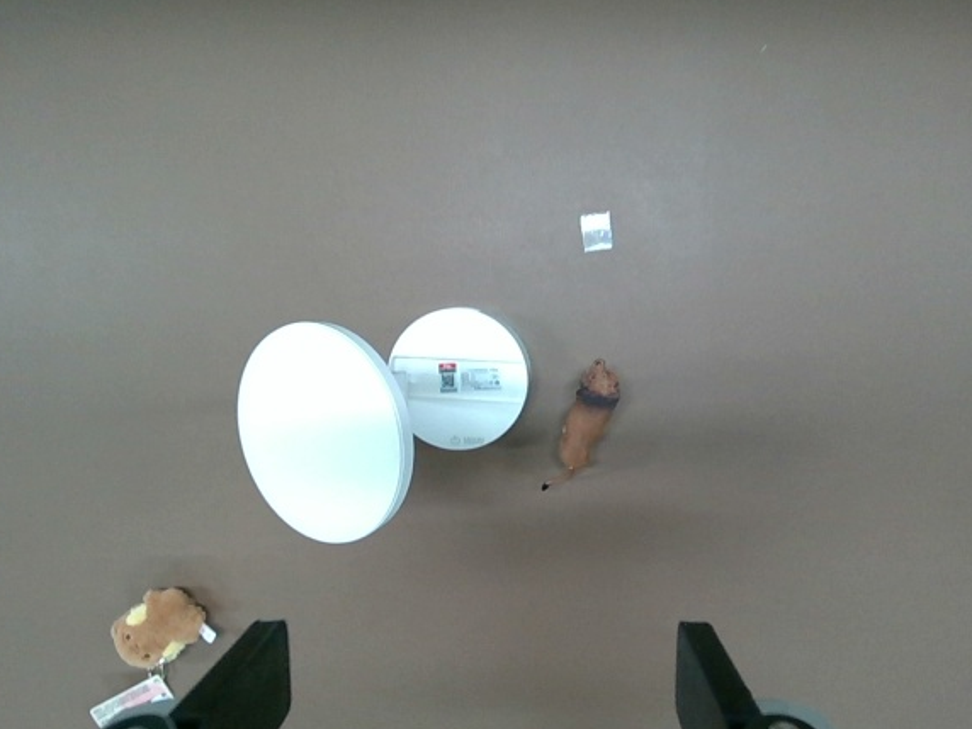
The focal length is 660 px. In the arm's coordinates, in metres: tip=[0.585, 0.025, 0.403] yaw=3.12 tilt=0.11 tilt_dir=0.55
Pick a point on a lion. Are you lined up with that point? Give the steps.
Lion: at (585, 425)
Going straight down, the gripper lands at: (559, 389)
Error right in the image ≈ 0.022 m
Error up in the image ≈ -0.021 m
Image right, in the arm's axes = (cos(yaw), sin(yaw)) = (cos(3.12), sin(3.12)) = (-1.000, 0.022)
Image up, in the arm's axes = (-sin(yaw), cos(yaw)) = (-0.022, -1.000)
Move = error right * image right + error up * image up = 0.022 * (-1.000, 0.022) + (-0.021) * (-0.022, -1.000) = (-0.022, 0.021) m
New position = tip + move = (0.585, 0.025) + (-0.022, 0.021) = (0.563, 0.046) m
Length of the move = sqrt((-0.022)^2 + 0.021^2) = 0.030 m
Lined up (within 0.02 m)? 0.030 >= 0.02, so no
